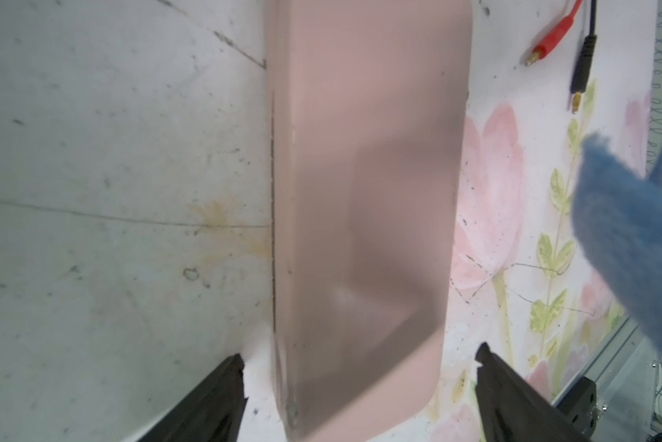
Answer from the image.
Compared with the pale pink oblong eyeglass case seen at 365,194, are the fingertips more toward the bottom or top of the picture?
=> The fingertips are nearer the bottom of the picture than the pale pink oblong eyeglass case seen at 365,194.
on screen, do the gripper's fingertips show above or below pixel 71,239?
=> The gripper's fingertips appear below pixel 71,239 in the shot.
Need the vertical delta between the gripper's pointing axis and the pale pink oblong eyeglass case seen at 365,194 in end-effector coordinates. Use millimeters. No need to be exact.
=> Up 54 millimeters.
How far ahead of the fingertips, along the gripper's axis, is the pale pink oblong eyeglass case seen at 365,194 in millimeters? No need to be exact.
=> 24 millimeters.
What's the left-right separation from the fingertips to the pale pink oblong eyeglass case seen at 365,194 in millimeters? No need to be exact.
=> Right 1 millimeter.
